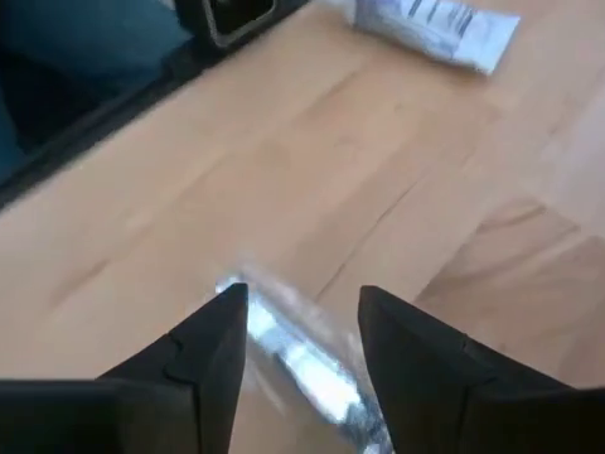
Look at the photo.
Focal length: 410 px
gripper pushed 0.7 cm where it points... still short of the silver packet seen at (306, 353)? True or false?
true
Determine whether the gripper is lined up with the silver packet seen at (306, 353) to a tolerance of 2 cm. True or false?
false
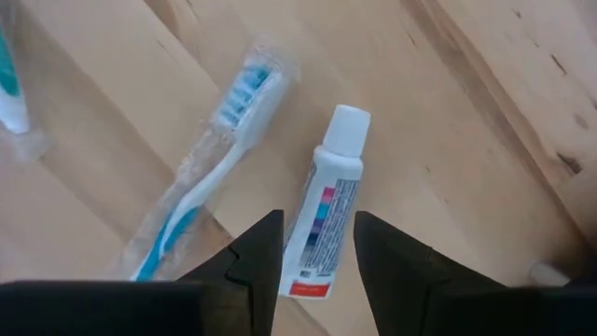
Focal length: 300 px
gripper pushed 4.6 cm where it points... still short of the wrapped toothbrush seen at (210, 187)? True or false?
false
